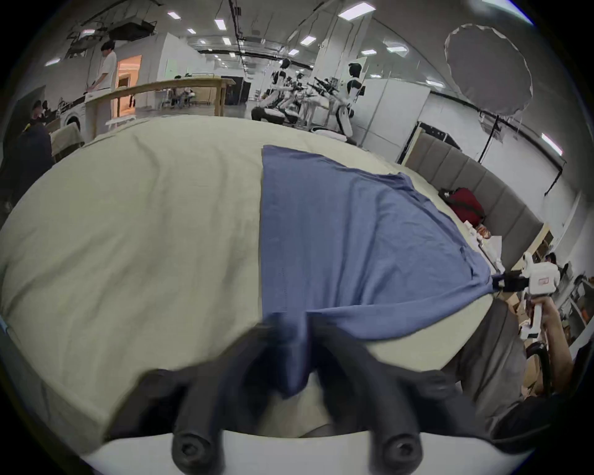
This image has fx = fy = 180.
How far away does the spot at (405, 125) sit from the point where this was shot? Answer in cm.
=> The spot at (405, 125) sits about 212.3 cm away.
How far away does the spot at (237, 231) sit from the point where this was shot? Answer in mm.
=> Approximately 175 mm.
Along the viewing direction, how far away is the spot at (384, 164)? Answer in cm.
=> Depth: 84.6 cm.
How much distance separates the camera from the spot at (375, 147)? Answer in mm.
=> Around 2832 mm.
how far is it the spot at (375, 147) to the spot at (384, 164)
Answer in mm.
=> About 2570 mm, straight-line.
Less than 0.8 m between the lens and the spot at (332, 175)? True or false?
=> true
